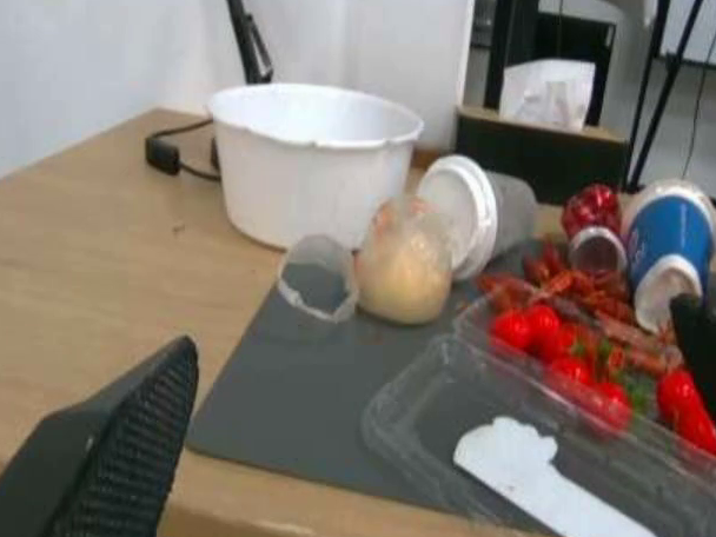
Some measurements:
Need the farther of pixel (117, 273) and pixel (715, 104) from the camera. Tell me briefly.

Pixel (715, 104).

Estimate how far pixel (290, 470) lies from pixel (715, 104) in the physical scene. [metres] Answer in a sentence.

The distance is about 2.970 m.

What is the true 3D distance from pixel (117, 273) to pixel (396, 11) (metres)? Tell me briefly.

About 0.467 m apart.

